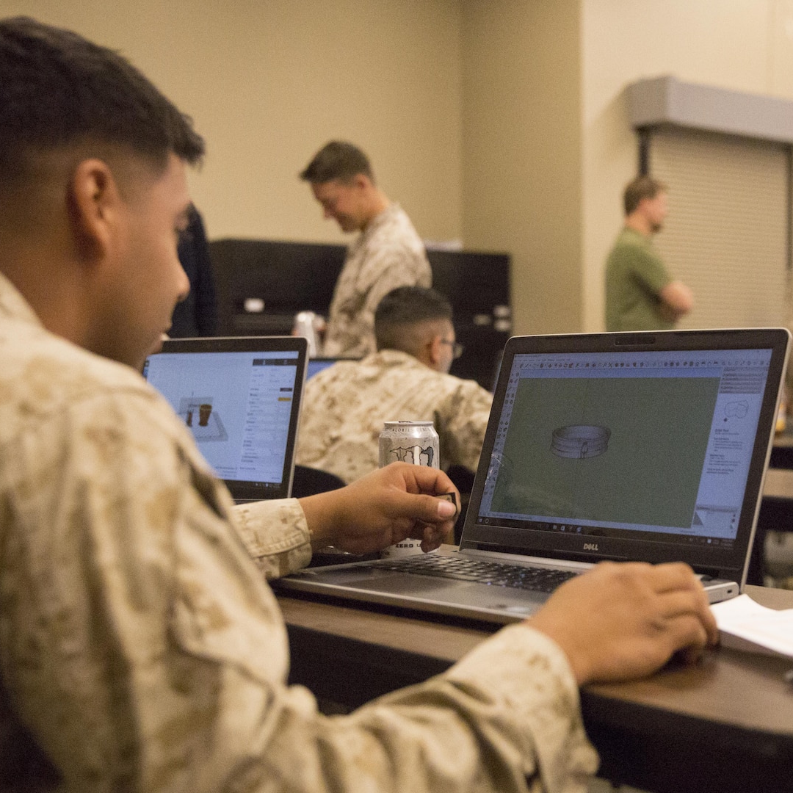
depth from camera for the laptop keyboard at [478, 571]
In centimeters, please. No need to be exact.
160
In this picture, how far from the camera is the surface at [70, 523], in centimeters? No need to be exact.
105
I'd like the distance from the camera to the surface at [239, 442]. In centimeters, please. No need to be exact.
206
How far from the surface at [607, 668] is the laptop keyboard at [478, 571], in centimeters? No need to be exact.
37
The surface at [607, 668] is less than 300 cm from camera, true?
Yes.
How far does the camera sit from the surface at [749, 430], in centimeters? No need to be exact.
153
